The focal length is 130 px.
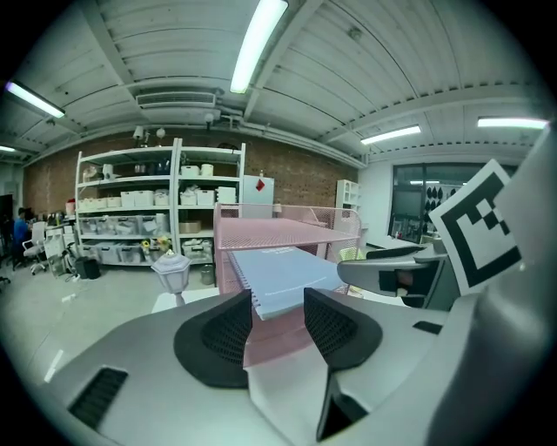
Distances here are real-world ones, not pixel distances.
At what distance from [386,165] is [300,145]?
2.751 metres

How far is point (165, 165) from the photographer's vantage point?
4.962 feet

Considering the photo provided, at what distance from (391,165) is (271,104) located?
3622mm

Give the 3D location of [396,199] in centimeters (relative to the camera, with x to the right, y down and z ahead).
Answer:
(352.5, -75.2, 306.4)

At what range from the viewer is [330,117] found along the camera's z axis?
6.850ft

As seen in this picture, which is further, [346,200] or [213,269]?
[346,200]

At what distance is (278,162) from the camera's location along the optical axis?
9.201 feet

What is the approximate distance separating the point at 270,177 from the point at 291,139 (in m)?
0.951

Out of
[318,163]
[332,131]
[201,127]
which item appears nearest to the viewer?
[201,127]

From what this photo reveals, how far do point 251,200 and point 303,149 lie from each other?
6.726 ft

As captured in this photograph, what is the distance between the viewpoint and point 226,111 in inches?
71.59

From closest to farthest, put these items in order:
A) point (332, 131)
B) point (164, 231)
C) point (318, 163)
1. point (164, 231)
2. point (332, 131)
3. point (318, 163)

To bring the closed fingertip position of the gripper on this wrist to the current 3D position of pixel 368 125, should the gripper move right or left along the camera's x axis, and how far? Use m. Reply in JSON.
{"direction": "right", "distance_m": 1.690}

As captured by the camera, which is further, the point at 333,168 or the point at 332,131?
the point at 333,168

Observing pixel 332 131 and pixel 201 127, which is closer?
pixel 201 127

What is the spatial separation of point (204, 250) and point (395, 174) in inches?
202.11

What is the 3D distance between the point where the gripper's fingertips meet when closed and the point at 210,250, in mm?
2045

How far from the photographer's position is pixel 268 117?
2290 mm

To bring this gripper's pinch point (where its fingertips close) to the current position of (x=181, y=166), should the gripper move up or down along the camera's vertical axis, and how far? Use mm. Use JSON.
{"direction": "up", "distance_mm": 910}

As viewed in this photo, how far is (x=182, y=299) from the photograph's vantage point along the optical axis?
0.245 m

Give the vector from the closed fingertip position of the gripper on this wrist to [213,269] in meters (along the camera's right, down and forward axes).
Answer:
(-0.908, 0.590, 1.607)

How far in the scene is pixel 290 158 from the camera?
2895mm

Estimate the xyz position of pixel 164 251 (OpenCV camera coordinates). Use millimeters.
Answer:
(-1642, 394, 1570)

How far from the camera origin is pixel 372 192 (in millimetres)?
3528

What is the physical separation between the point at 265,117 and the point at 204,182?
1839 millimetres

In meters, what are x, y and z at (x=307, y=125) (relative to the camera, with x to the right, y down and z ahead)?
(0.692, -2.227, 2.524)

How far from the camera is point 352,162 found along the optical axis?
337.8 centimetres
